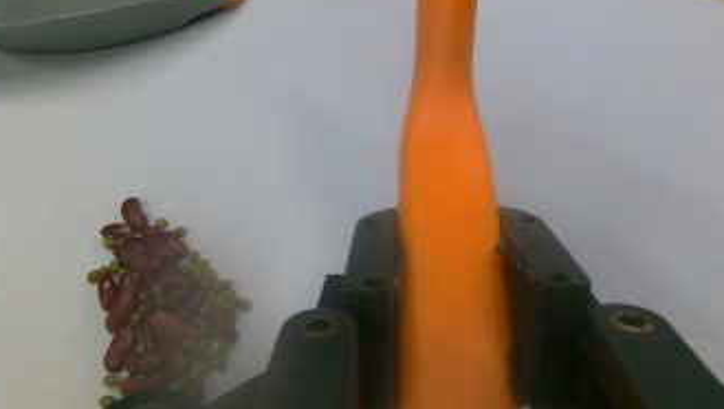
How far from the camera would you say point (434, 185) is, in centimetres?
10.4 centimetres.
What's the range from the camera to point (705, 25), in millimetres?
250 millimetres.
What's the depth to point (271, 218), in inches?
8.1 inches.
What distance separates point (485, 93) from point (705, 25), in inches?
5.4 inches.
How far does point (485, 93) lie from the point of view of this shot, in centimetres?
23.5 centimetres.
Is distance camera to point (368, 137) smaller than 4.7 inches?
No.
